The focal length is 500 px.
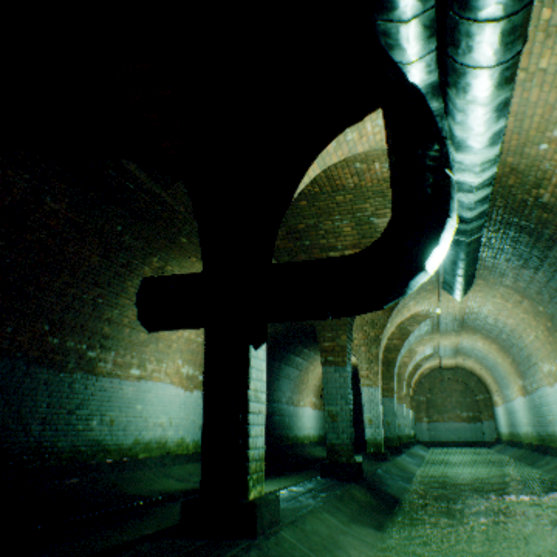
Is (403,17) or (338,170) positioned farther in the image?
(338,170)

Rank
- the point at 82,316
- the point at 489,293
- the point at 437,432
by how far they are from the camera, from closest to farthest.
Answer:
1. the point at 82,316
2. the point at 489,293
3. the point at 437,432

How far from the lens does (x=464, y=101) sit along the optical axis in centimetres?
430

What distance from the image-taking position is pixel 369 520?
5.84m

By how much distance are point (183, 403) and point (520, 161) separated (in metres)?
10.2

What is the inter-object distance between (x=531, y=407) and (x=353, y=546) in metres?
15.4

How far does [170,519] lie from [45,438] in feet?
8.87

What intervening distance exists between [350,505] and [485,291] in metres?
9.30

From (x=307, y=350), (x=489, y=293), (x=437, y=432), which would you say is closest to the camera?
(x=489, y=293)

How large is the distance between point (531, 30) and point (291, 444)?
2050cm

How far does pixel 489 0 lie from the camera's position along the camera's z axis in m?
3.17

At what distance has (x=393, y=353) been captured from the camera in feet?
60.0

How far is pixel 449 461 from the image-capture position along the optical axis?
20.7m

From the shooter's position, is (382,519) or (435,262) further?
(382,519)

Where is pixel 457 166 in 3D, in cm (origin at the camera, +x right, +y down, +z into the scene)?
(200, -128, 545)

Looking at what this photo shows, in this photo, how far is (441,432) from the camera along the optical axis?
1236 inches

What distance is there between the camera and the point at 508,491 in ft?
35.3

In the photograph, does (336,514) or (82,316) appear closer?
(336,514)

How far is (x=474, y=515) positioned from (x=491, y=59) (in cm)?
674

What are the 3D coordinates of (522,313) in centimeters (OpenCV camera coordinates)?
(662, 88, 1359)

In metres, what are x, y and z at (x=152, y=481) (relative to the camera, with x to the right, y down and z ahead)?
(-2.64, 4.19, 10.76)

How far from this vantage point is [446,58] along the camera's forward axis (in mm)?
4052

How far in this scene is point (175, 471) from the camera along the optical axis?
12.2m
